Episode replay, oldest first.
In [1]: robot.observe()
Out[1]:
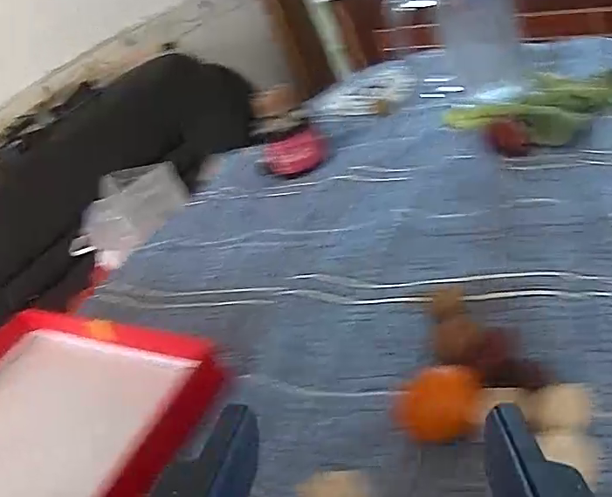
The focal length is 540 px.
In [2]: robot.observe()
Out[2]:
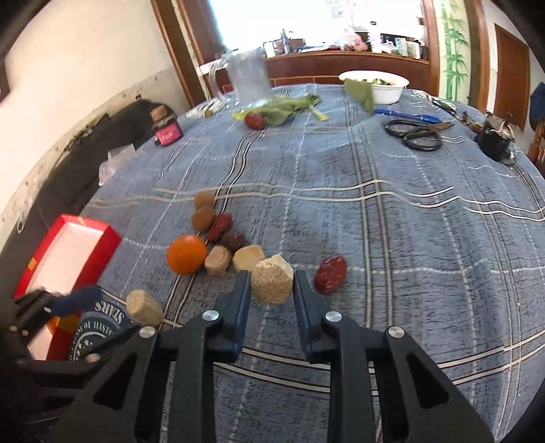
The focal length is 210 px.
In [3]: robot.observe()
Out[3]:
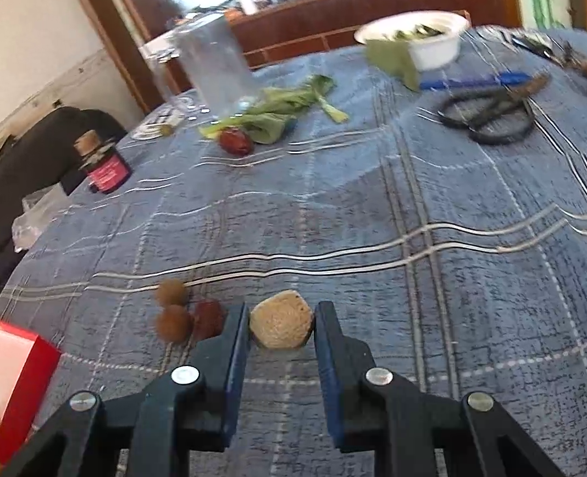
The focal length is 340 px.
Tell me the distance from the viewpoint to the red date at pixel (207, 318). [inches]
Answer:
I'd say 7.7 inches.
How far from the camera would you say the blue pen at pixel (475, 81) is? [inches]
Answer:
Looks like 11.7 inches.
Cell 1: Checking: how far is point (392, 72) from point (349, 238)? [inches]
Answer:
It's about 14.4 inches.
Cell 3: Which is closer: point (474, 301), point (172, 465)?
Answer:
Point (172, 465) is closest.
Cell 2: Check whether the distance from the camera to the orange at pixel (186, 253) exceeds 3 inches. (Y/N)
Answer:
Y
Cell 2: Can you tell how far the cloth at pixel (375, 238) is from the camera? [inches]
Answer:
It's 5.8 inches away.
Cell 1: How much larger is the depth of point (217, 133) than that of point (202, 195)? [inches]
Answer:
Depth difference is 31.4 inches.
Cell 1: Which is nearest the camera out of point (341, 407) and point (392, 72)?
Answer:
Should be point (341, 407).
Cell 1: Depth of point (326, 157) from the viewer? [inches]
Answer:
I'd say 21.1 inches.
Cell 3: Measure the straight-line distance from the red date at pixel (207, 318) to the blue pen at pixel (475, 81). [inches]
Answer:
13.6 inches or so.
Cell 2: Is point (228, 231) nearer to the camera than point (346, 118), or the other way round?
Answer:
Point (228, 231), by the look of it.
